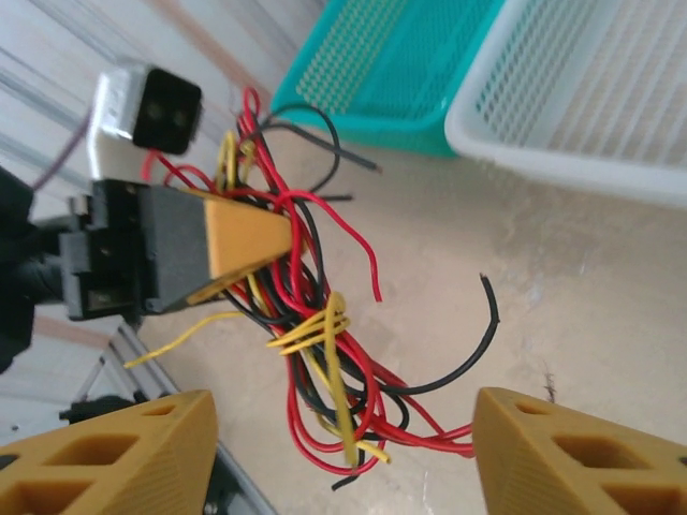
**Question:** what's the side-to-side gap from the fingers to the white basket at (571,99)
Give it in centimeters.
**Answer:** 21.9 right

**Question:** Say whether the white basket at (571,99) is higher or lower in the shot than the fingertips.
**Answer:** higher

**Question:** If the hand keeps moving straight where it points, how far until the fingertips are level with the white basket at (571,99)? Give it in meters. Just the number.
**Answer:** 0.367

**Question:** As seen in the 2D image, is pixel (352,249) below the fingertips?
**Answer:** no

